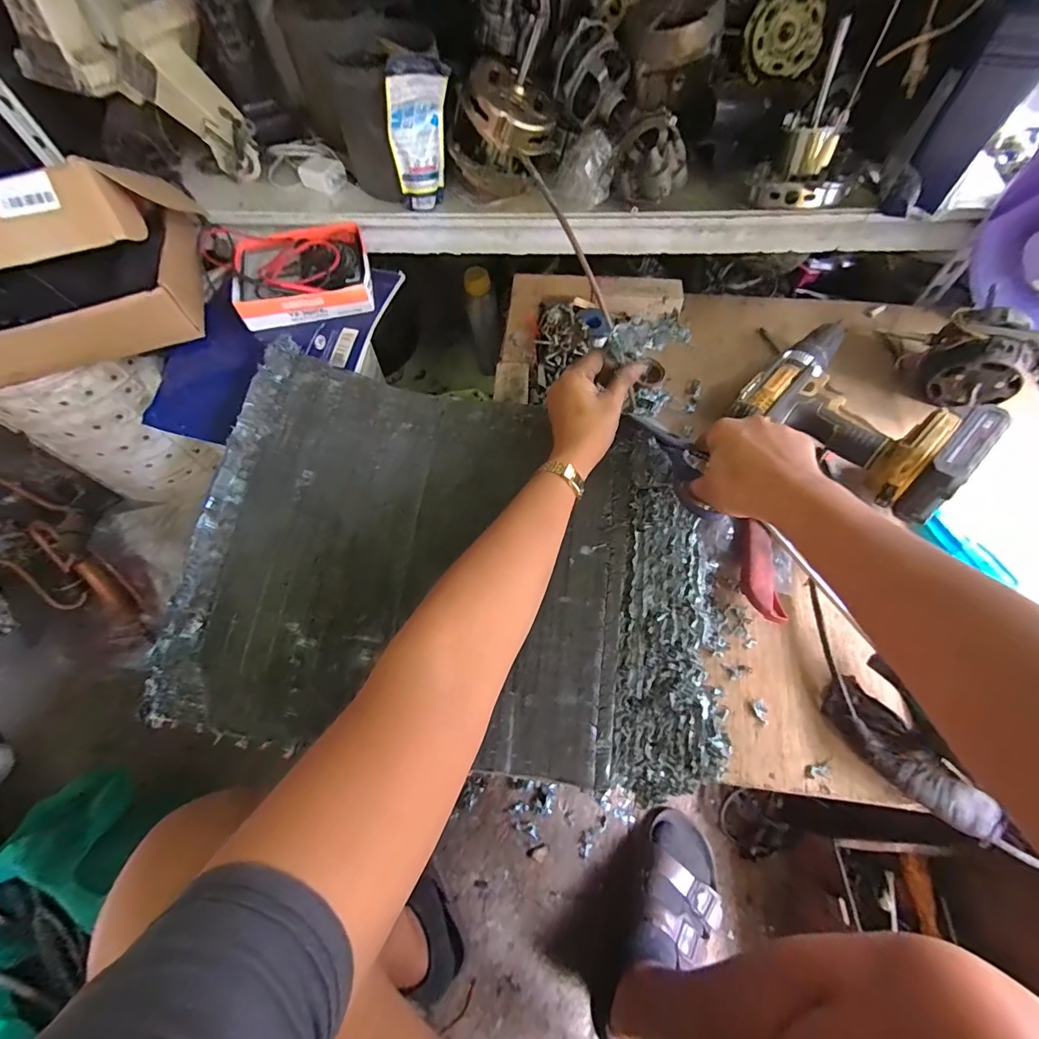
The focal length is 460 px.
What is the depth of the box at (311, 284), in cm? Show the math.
Edges: (231, 288), (370, 267)
Physical size ≈ 17.9 cm
Apparent size = sqrt((370 - 231)^2 + (288 - 267)^2) = 141 px
Depth = focal length * physical size / apparent size = 460 * 17.9 / 141 = 58.4 cm
